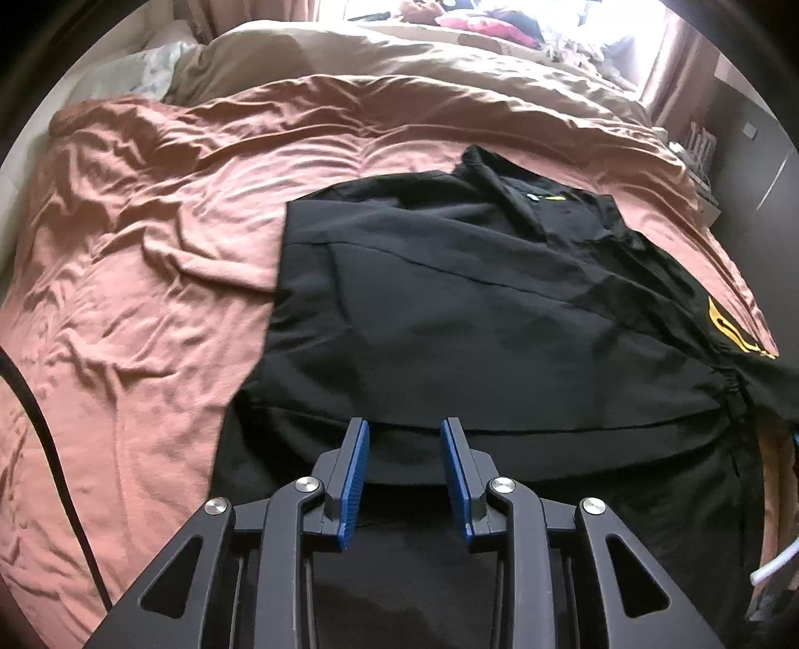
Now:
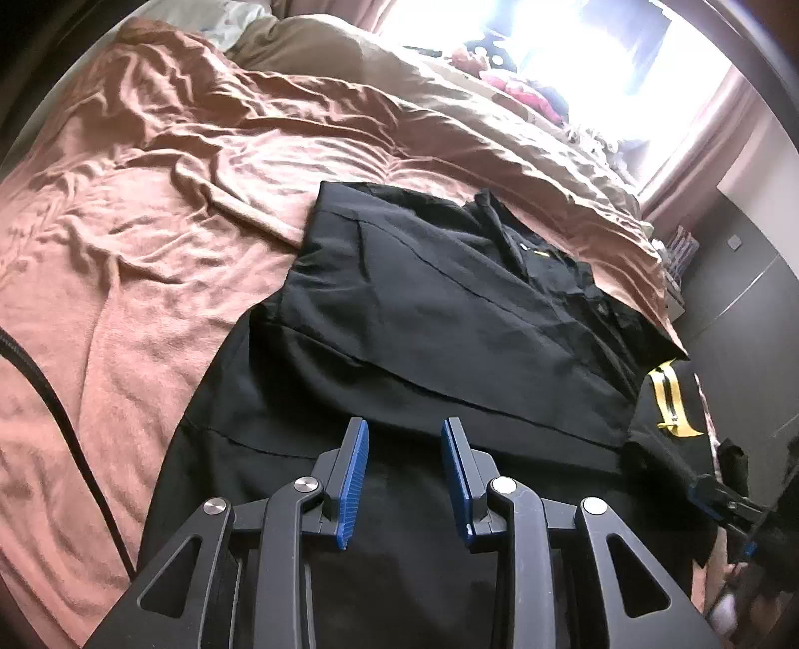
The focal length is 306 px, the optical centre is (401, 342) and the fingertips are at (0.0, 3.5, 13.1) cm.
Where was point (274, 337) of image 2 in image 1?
[264, 421]
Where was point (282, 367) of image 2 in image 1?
[280, 448]
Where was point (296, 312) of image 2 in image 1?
[278, 387]
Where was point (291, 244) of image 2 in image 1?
[267, 292]
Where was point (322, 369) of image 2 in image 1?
[320, 441]
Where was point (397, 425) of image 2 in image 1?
[410, 482]
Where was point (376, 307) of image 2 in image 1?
[364, 350]
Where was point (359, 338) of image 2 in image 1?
[350, 395]
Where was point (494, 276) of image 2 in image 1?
[503, 253]
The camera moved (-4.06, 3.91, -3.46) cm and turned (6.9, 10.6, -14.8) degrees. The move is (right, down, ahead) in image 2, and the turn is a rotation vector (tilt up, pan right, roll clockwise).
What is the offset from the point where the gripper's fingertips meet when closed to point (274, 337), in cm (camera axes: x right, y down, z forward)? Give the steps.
In image 1: (264, 421)
Lens distortion: too large to triangulate
Depth by eye ~ 16.8 cm
Right of the camera ~ -7.4 cm
Down from the camera ~ -0.3 cm
From the fingertips = (right, down, depth) - fingertips = (-7.4, -0.3, 16.8) - (0.0, 3.5, 13.1) = (-7.4, -3.8, 3.7) cm
Between the fingers? no
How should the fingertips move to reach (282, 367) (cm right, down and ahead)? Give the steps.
In image 1: (280, 448)
Lens distortion: too large to triangulate
Depth by eye ~ 16.6 cm
Right of the camera ~ -6.9 cm
Down from the camera ~ 1.4 cm
From the fingertips = (right, down, depth) - fingertips = (-6.9, 1.4, 16.6) - (0.0, 3.5, 13.1) = (-6.9, -2.1, 3.5) cm
Between the fingers? no
